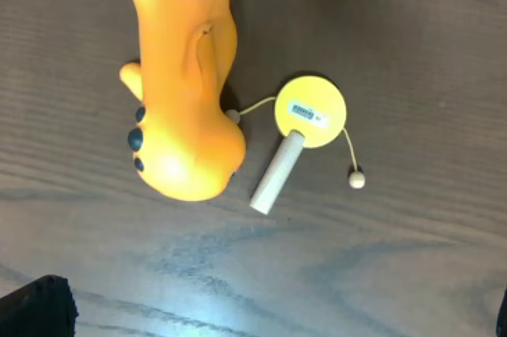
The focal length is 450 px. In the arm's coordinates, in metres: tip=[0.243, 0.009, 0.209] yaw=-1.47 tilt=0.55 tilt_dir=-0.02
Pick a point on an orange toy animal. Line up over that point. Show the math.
Orange toy animal: at (185, 139)
Going straight down, the gripper lands at: (254, 219)
Error right in the image ≈ -0.040 m
Error up in the image ≈ 0.049 m
Image right, in the arm's axes = (cos(yaw), sin(yaw)) = (cos(-1.47), sin(-1.47)) = (0.101, -0.995)
Image up, in the arm's axes = (-sin(yaw), cos(yaw)) = (0.995, 0.101)
Move = error right × image right + error up × image up = -0.040 × (0.101, -0.995) + 0.049 × (0.995, 0.101) = (0.045, 0.045) m
Goal = tip + move = (0.243, 0.009) + (0.045, 0.045) = (0.288, 0.054) m
Distance to move = √(0.045² + 0.045²) = 0.064 m
Lined up before moving (within 0.02 m)? 0.064 ≥ 0.02, so no
